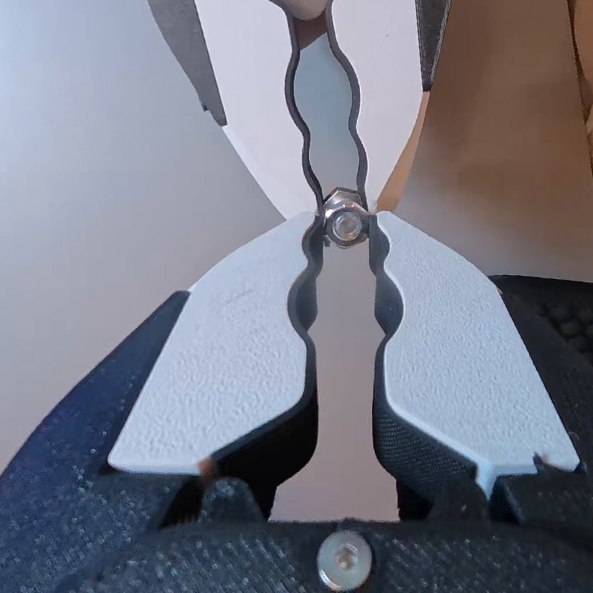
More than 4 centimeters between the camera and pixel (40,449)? yes
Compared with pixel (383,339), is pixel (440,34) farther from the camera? no
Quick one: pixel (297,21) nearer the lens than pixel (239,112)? no
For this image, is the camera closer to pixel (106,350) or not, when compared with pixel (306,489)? yes
